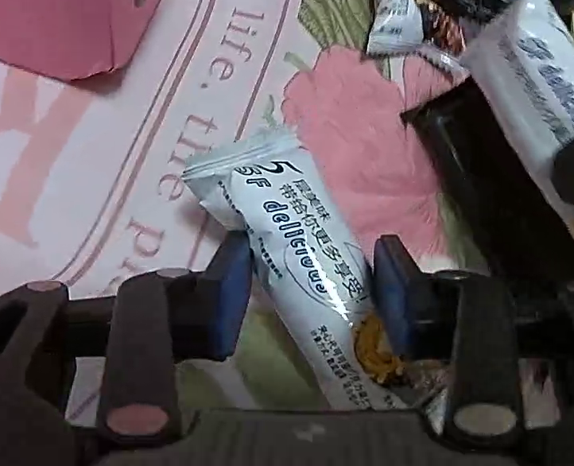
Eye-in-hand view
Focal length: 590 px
Between the surface at column 412, row 42 and the surface at column 541, row 239, the one lying at greater depth is the surface at column 412, row 42.
Checking the surface at column 299, row 184 against the surface at column 215, row 136, the farther from the camera turns out to be the surface at column 215, row 136.
The segment joining the surface at column 541, row 239 and the surface at column 299, row 184 has a length of 3.8 inches.
The straight-line distance between the surface at column 248, row 53 and the surface at column 126, row 20 is 2.4 inches.
The distance from the surface at column 316, row 0 to the surface at column 215, row 136 is 3.0 inches.
Seen from the camera, the surface at column 248, row 53 lies at a depth of 8.9 inches.
Measured from the camera, the closer of the surface at column 316, row 0 and the surface at column 126, row 20 is the surface at column 126, row 20.
